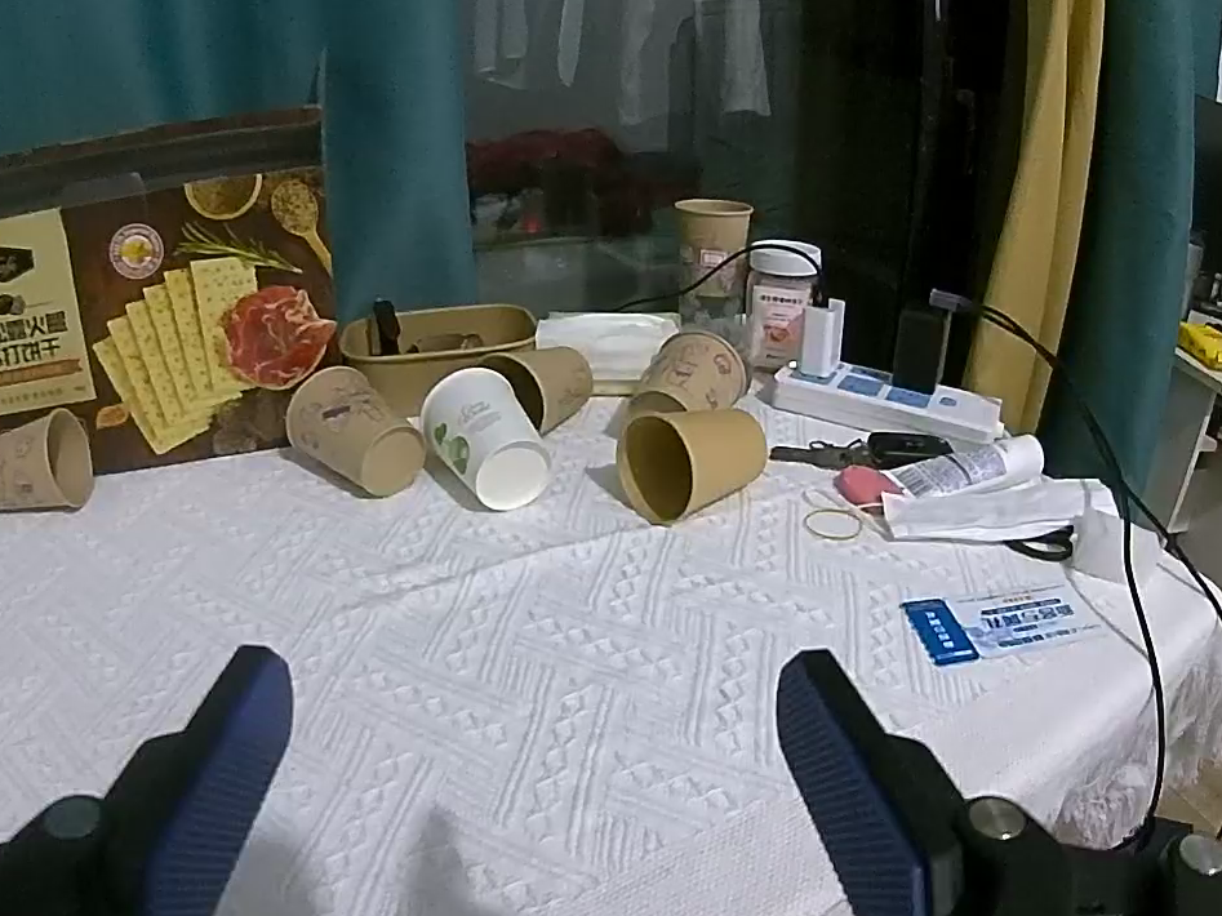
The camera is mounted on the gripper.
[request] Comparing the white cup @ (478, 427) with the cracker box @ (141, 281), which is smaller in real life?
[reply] The white cup
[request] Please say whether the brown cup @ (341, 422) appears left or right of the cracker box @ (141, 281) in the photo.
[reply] Right
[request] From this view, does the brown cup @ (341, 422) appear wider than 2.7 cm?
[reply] Yes
